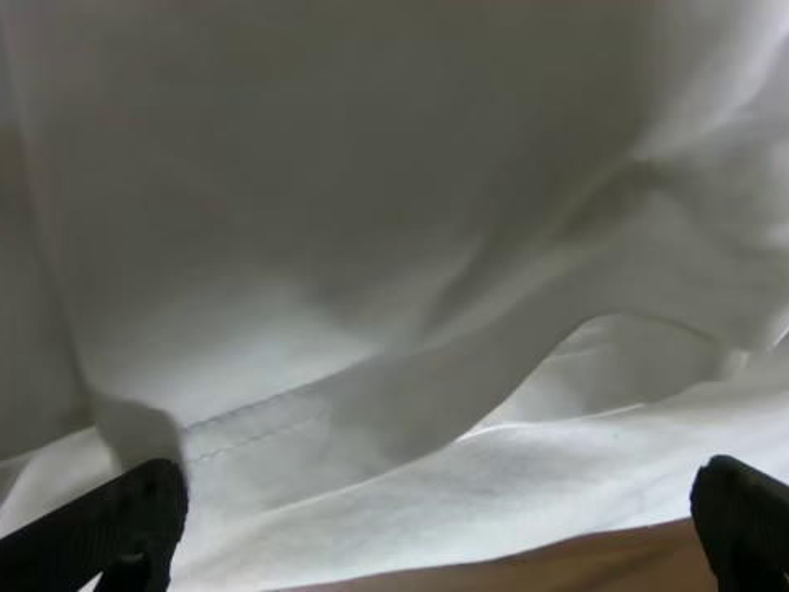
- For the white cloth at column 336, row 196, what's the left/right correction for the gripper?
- 1.9 centimeters to the left.
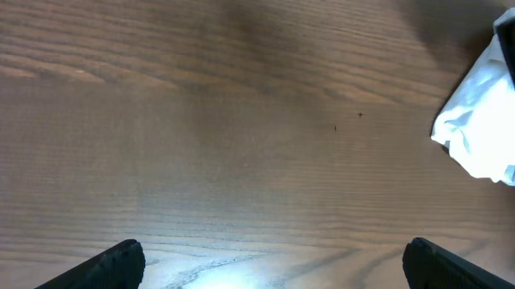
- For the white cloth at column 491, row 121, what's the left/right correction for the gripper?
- 28.4 centimeters to the right.
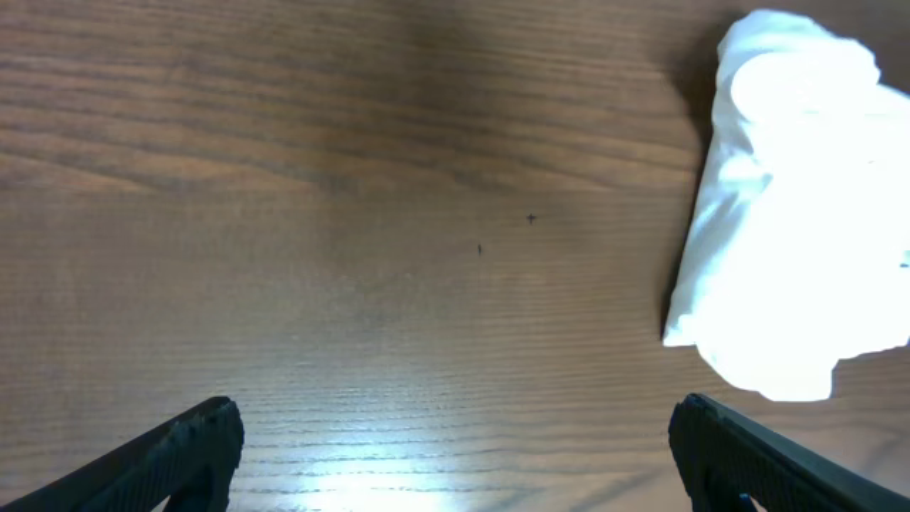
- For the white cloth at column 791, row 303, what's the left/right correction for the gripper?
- 20.6 centimeters to the right.
